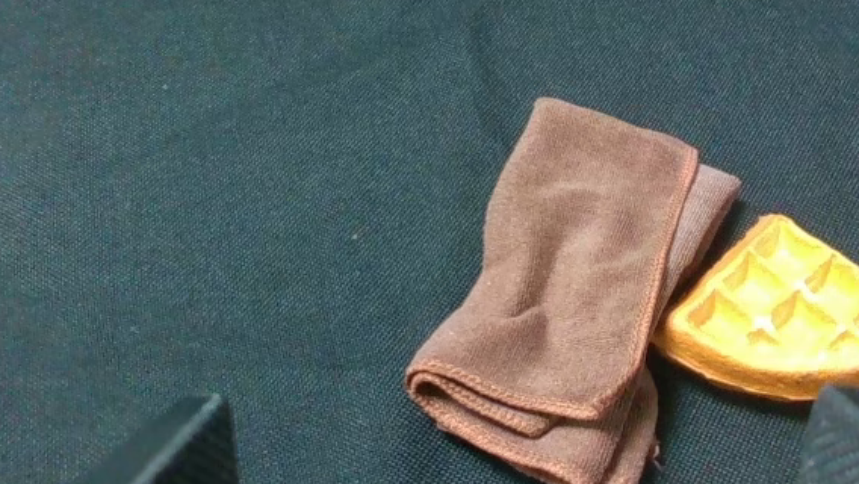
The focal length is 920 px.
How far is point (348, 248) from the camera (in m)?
0.371
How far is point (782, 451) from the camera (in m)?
0.329
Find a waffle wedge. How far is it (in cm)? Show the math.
Pixel: (794, 313)
Edges: (753, 396), (846, 258)
Size in pixels = √((846 - 753)² + (396 - 258)²) = 166 px
Real size ≈ 6.1 cm
Depth = focal length × real size / size in pixels = 920 × 6.1 / 166 = 33.8 cm
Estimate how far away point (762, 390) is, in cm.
33.1
